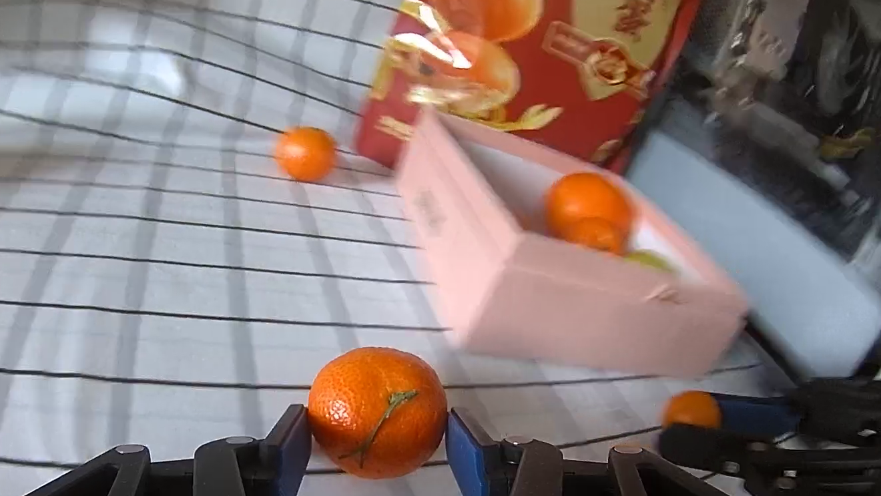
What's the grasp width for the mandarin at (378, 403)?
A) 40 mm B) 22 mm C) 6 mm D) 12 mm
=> A
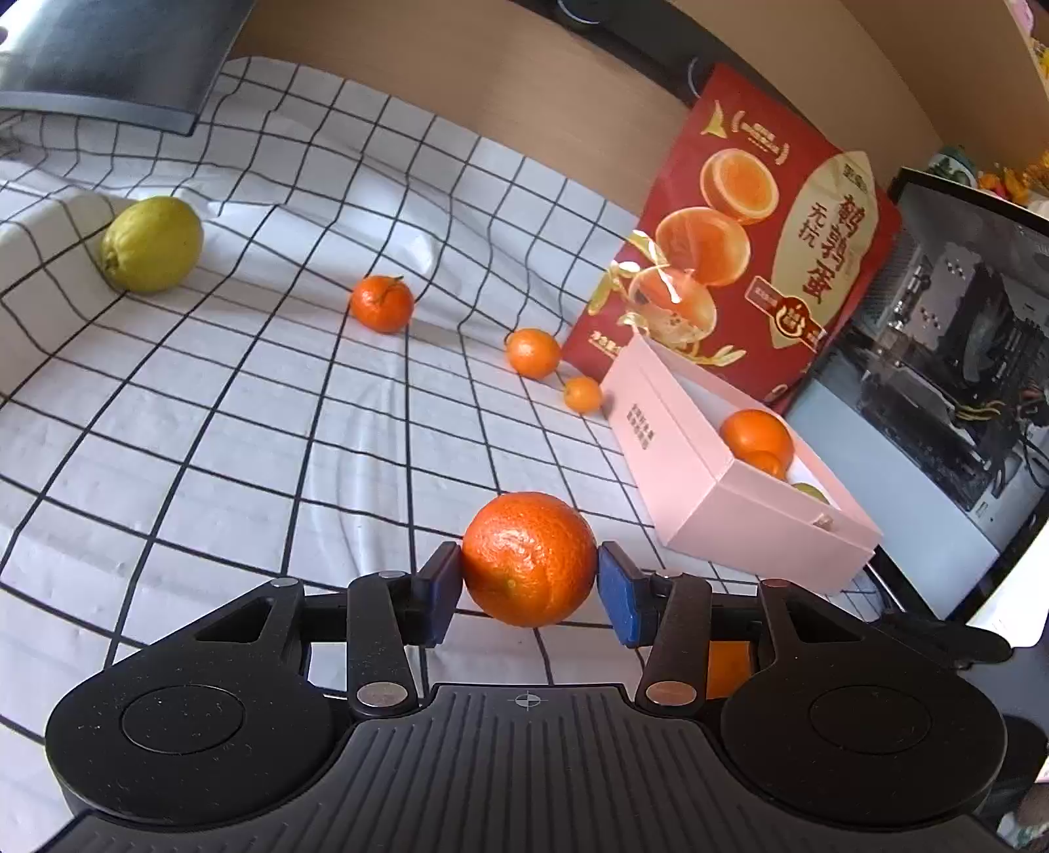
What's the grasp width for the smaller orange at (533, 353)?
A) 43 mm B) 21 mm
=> A
